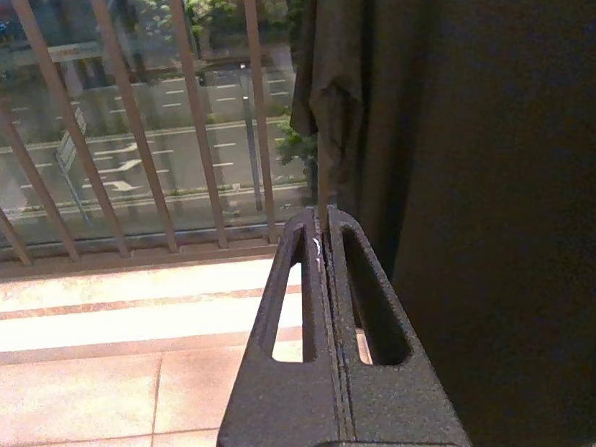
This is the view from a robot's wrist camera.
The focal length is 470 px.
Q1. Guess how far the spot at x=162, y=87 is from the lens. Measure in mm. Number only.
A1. 899

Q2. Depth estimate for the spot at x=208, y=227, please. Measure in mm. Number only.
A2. 1170

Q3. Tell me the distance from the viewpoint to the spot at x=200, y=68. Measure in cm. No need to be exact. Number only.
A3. 88

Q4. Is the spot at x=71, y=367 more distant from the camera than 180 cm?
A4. No.

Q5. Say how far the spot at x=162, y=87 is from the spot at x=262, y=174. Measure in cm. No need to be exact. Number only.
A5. 29

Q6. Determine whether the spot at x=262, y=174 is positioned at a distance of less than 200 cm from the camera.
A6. Yes.

